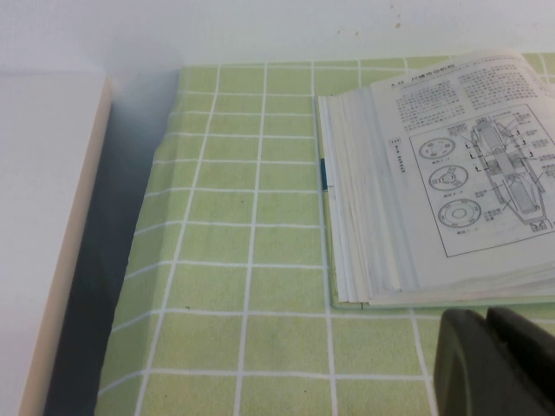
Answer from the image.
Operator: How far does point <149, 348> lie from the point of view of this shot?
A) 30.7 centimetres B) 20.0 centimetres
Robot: A) 30.7 centimetres
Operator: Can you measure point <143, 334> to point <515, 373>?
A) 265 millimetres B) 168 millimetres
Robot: A) 265 millimetres
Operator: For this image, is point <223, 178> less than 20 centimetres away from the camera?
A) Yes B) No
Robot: B) No
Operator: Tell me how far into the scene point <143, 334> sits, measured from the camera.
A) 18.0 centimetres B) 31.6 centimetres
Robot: B) 31.6 centimetres
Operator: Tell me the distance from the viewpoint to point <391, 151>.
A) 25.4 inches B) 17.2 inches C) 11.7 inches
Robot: B) 17.2 inches
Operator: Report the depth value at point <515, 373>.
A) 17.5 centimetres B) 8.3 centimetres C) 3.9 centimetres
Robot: B) 8.3 centimetres
